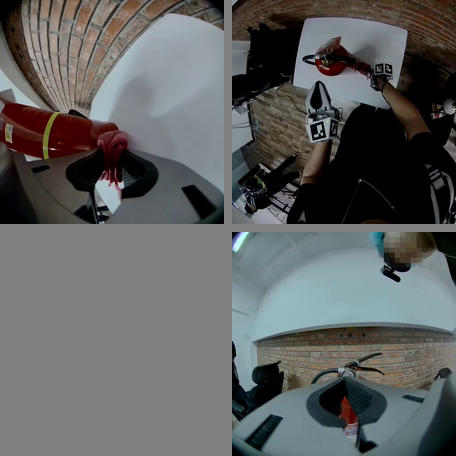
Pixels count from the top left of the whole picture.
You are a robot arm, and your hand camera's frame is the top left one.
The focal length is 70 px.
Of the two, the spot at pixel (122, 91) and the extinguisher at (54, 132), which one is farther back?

spot at pixel (122, 91)

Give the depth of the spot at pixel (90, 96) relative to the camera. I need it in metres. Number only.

0.638

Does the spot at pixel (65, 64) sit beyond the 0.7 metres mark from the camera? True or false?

false

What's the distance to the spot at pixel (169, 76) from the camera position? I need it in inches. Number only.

3.0

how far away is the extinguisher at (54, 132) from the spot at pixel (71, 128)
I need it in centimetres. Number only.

3.2

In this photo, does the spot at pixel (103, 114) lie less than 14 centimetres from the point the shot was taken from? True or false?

false

